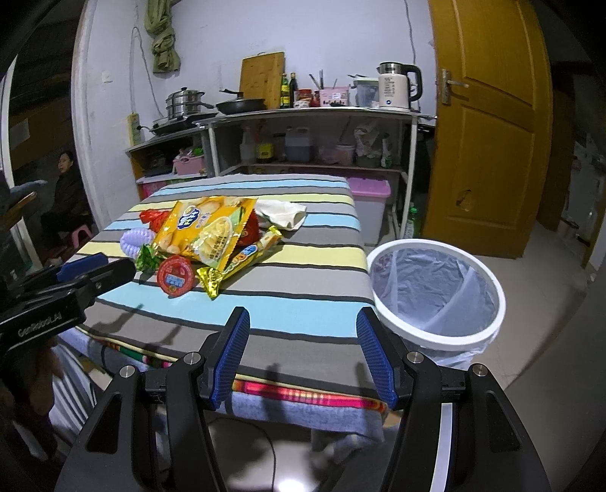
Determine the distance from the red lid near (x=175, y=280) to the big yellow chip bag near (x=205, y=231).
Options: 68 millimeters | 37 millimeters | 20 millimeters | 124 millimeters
68 millimeters
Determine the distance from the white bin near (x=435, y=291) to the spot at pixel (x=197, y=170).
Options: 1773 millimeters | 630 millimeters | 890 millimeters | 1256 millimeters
1256 millimeters
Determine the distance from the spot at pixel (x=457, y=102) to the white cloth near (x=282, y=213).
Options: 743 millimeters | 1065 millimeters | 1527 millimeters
1065 millimeters
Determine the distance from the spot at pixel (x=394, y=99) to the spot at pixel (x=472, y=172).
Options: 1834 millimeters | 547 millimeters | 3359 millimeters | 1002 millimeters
547 millimeters
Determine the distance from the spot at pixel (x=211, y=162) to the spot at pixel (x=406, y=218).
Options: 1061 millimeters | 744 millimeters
1061 millimeters
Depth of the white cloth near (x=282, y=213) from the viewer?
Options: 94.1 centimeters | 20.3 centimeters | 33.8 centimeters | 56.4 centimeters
33.8 centimeters
